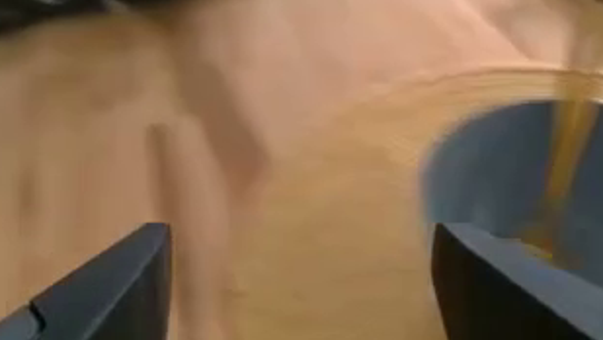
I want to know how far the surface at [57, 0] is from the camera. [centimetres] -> Roughly 62.9 centimetres
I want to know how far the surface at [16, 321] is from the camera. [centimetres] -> Roughly 6.8 centimetres
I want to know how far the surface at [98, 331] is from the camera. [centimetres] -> Roughly 6.8 centimetres
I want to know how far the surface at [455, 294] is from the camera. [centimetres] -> Roughly 10.0 centimetres
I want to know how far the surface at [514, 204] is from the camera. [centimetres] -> Roughly 38.0 centimetres
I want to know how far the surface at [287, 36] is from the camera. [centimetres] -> Roughly 57.2 centimetres
